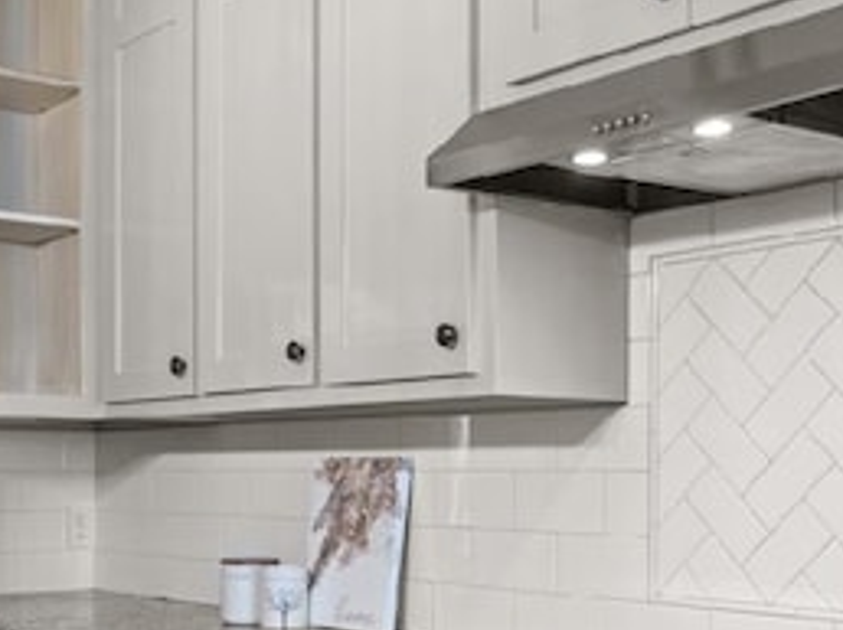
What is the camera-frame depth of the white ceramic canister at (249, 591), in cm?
300.8
